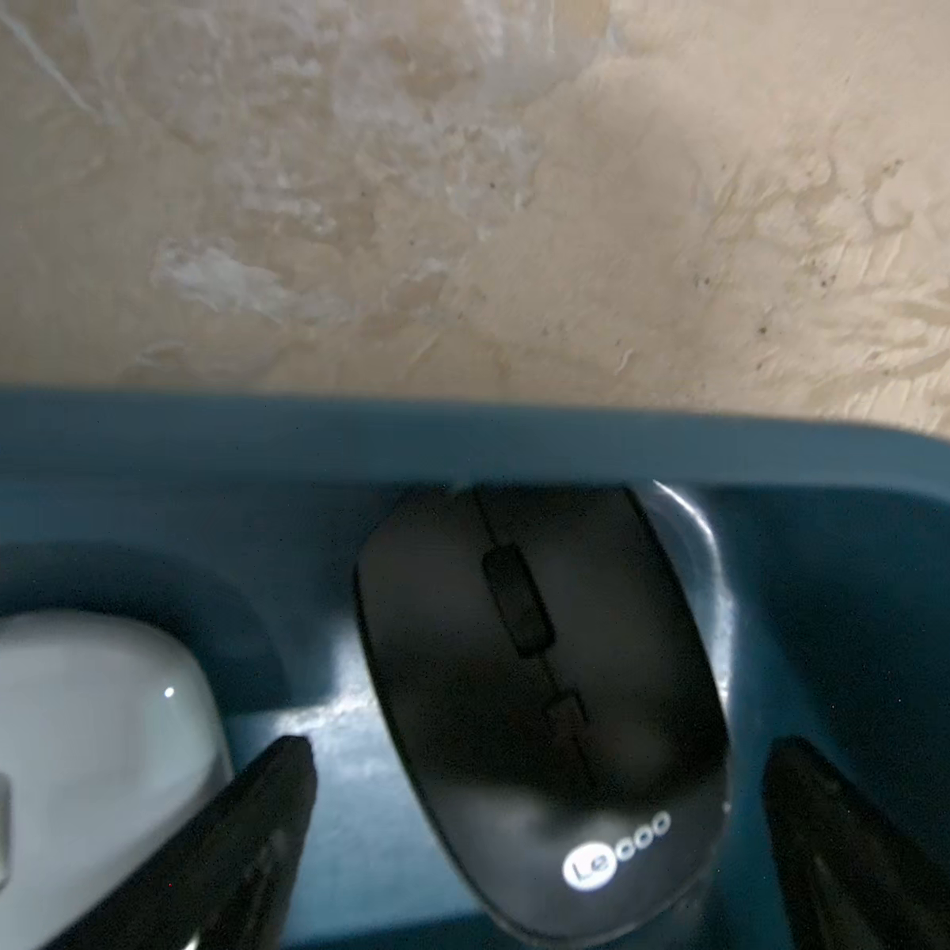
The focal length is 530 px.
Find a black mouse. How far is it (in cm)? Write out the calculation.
Location: (541, 674)
Edges: (401, 757), (703, 647)
Apparent size = √((703 - 401)² + (757 - 647)²) = 321 px
Physical size ≈ 5.4 cm
Depth = focal length × physical size / apparent size = 530 × 5.4 / 321 = 8.9 cm
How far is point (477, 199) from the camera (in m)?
0.092
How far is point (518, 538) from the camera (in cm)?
8.7
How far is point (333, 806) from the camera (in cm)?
10.9
